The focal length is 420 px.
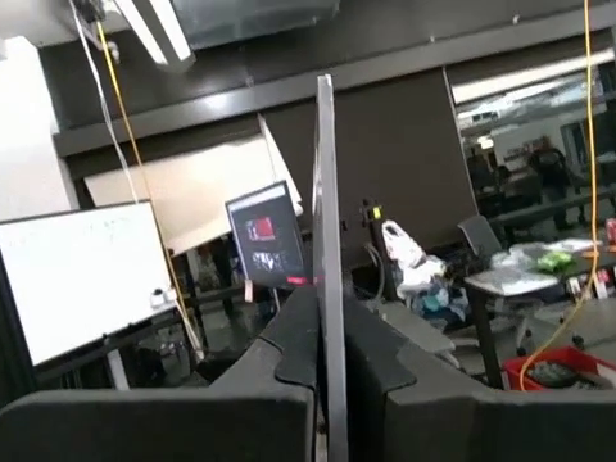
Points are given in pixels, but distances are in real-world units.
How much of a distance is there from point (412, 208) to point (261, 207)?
2.214 meters

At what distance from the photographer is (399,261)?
3.006 metres

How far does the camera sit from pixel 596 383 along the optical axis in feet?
7.103

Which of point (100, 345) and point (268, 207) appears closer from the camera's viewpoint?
point (268, 207)

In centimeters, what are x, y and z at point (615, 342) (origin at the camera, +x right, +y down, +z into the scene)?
(202.9, 73.5, 286.1)

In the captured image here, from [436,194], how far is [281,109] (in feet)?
4.498

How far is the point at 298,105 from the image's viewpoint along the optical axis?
10.649 feet

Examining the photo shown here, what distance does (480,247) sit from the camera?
3.090 m

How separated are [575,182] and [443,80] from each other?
1.417m

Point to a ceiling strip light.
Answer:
(163, 30)

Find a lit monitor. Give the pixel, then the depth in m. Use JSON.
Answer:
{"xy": [266, 238], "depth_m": 1.282}

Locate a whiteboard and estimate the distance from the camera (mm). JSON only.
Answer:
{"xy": [76, 289], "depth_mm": 2414}

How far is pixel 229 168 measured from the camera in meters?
3.209

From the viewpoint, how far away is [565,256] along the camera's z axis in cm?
228.6

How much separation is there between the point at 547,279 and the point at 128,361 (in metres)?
3.000

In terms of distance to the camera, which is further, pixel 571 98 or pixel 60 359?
pixel 571 98

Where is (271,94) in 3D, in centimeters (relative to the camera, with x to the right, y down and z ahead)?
(-28.6, -105.4, 320.3)

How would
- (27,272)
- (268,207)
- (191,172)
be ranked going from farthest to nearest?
(191,172) > (27,272) > (268,207)

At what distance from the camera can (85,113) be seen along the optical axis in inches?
123.00

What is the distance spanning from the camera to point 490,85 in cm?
347.7
